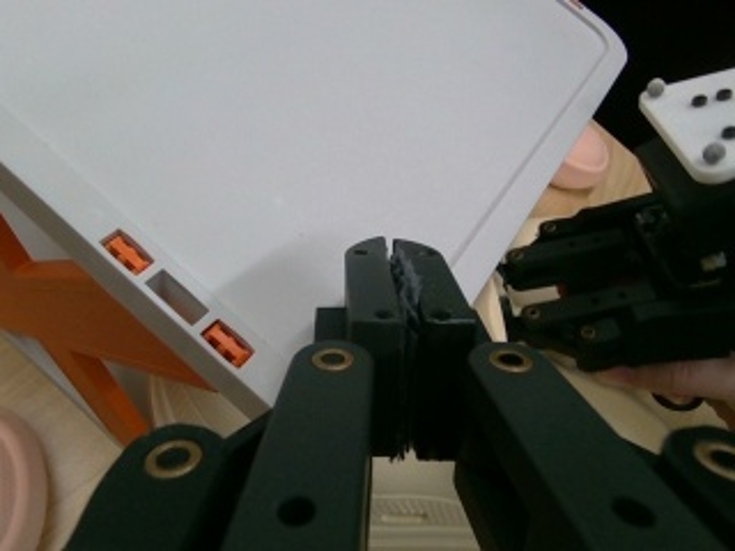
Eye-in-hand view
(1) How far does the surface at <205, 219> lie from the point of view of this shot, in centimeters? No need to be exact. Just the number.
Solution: 11
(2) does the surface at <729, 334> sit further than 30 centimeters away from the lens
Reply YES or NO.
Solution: NO.
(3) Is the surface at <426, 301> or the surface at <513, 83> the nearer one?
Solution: surface at <426, 301>
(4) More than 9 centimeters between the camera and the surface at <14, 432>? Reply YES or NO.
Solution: YES.
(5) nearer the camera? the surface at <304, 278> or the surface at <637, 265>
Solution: surface at <304, 278>
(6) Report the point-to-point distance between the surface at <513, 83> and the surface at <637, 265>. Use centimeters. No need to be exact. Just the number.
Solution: 10
